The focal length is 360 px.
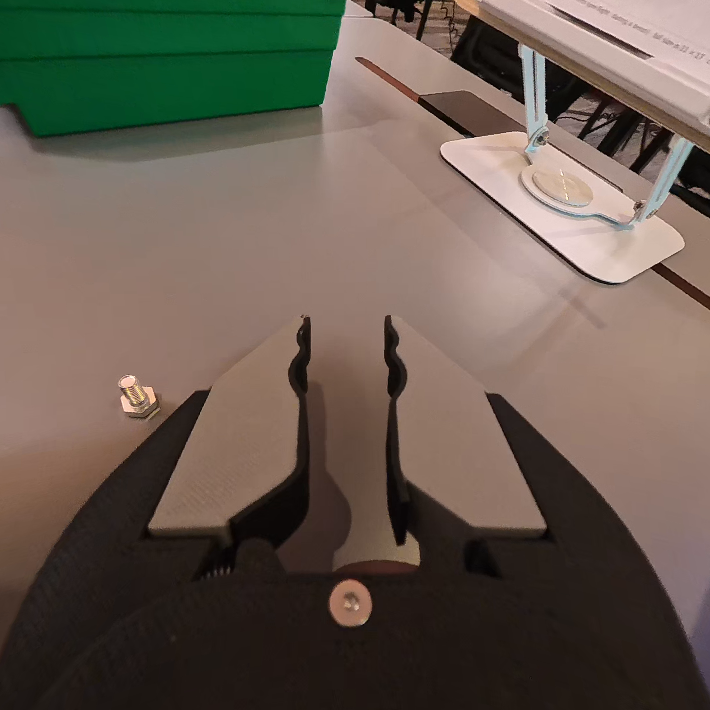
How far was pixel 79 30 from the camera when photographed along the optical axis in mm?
235

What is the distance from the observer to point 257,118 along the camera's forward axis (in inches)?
13.85

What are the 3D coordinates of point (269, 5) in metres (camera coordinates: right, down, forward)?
(-0.068, -0.279, 0.287)

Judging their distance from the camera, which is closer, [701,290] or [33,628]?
[33,628]

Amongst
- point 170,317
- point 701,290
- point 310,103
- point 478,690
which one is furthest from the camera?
point 310,103

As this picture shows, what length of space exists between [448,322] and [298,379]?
0.535 ft

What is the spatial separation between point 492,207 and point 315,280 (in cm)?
20.4

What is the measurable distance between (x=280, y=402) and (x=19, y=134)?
1.124 ft

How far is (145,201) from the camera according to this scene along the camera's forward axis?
25.4cm

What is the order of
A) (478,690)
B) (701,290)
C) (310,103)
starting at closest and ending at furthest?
(478,690), (701,290), (310,103)

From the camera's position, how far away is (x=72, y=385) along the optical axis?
0.561ft

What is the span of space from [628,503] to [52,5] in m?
0.44

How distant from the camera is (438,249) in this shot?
0.29 meters

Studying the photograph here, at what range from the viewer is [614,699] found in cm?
4.2

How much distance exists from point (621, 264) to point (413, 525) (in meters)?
0.35

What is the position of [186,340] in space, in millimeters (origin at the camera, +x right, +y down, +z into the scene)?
(-92, -9, 197)

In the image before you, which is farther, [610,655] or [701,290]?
[701,290]

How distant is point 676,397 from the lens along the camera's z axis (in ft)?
0.81

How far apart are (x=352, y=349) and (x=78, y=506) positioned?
14.6 cm

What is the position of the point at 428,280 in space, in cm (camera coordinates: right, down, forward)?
(5.3, -5.4, 26.5)

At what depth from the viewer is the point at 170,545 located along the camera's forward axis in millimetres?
60

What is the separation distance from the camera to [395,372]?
0.354ft
